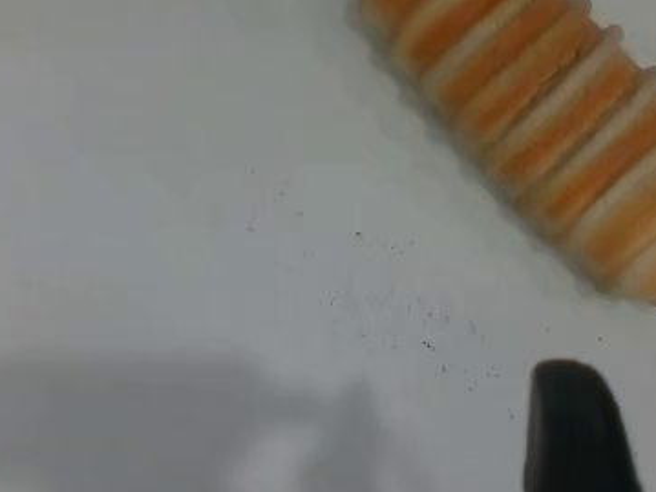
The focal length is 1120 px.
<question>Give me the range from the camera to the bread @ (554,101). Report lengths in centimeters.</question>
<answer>Its depth is about 30.9 cm.</answer>
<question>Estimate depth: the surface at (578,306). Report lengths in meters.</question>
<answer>It's roughly 0.341 m from the lens.</answer>
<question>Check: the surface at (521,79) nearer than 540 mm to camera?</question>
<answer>yep</answer>
